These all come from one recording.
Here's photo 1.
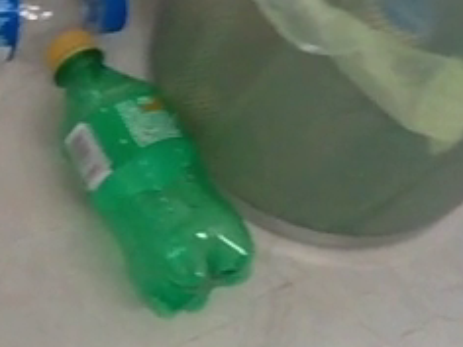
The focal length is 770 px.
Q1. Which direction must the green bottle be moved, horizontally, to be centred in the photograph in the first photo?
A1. right

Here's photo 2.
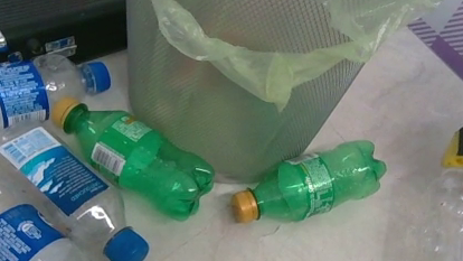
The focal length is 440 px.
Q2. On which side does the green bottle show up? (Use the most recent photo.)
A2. right

